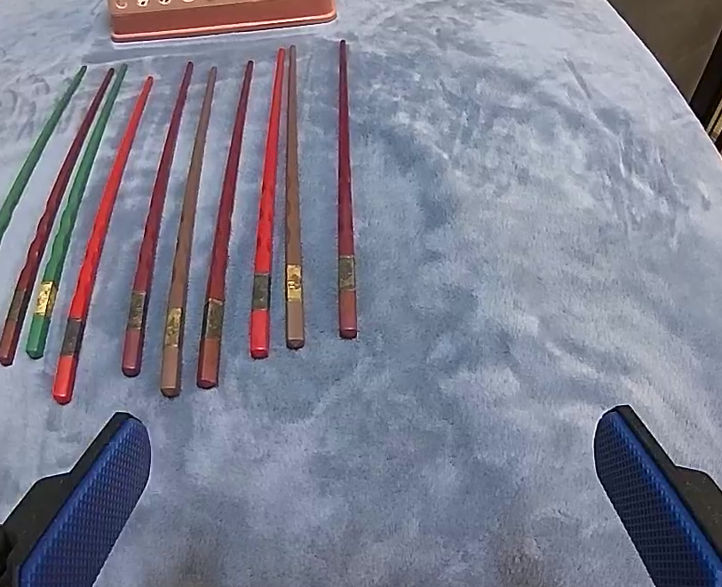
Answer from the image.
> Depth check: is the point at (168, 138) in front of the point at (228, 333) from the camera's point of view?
no
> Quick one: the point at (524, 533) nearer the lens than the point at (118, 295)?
yes
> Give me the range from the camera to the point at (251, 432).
Looks like 20 centimetres.
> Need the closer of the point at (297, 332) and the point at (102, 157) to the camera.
Pretty sure it's the point at (297, 332).
